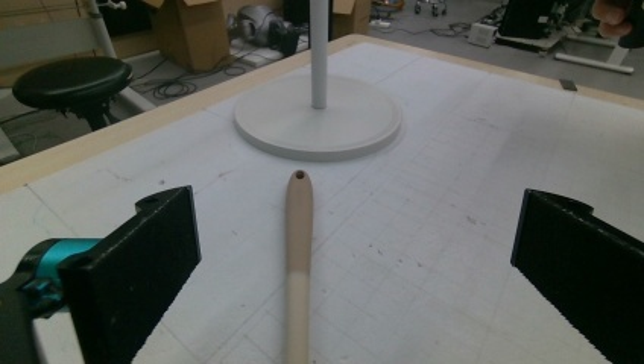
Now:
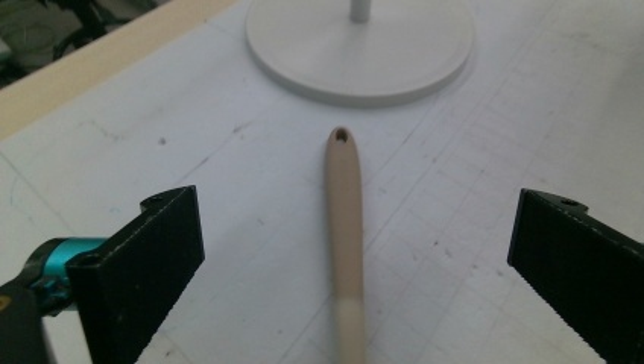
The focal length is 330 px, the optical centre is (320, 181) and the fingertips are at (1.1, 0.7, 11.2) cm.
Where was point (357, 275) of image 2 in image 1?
[305, 258]
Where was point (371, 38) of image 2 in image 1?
[327, 118]
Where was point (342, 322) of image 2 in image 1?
[292, 289]
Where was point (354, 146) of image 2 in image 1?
[309, 182]
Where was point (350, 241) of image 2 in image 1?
[301, 237]
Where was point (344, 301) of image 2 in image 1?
[294, 274]
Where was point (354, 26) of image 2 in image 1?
[315, 111]
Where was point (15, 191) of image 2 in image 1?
[38, 214]
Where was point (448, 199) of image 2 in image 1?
[381, 218]
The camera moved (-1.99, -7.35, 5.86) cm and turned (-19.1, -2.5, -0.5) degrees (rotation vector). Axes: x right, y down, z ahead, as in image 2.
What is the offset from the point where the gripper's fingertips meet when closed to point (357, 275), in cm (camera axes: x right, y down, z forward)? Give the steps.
Match in image 1: (305, 258)
Lens distortion: small
Without the rotation = (305, 258) rotated by (19.1, 2.5, 0.5) degrees = (320, 146)
Parallax in y = 146 - 275 = -129 px
Pixels from centre = 146 - 181 = -35 px
Depth = (focal length × move down - pixels from centre × move ahead) / parallax = (330 × (-7.35) - (-35) × 5.86) / (-129) = (-2425.5 - (-205.1)) / (-129) = -2220.4 / (-129) = 17.2 cm
Right of the camera = (x - centre x) × depth / focal length = (357 - 320) × 17.2 / 330 = 1.9 cm
Down from the camera = (y - centre y) × depth / focal length = (275 - 181) × 17.2 / 330 = 4.9 cm
From the fingertips = (right, down, depth) - fingertips = (1.9, 4.9, 17.2) - (1.1, 0.7, 11.2) = (0.8, 4.2, 6.0) cm
Is that point where the fingertips would close? no
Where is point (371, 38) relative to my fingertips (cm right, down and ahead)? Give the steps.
Match in image 1: (327, 118)
Lens distortion: small
Without the rotation = (327, 118) rotated by (19.1, 2.5, 0.5) degrees = (345, -9)
Parallax in y = -9 - 38 = -47 px
Pixels from centre = -9 - 181 = -190 px
Depth = (focal length × move down - pixels from centre × move ahead) / parallax = (330 × (-7.35) - (-190) × 5.86) / (-47) = (-2425.5 - (-1113.4)) / (-47) = -1312.1 / (-47) = 27.9 cm
Right of the camera = (x - centre x) × depth / focal length = (371 - 320) × 27.9 / 330 = 4.3 cm
Down from the camera = (y - centre y) × depth / focal length = (38 - 181) × 27.9 / 330 = -12.1 cm
From the fingertips = (right, down, depth) - fingertips = (4.3, -12.1, 27.9) - (1.1, 0.7, 11.2) = (3.2, -12.8, 16.7) cm
Is that point where the fingertips would close? no
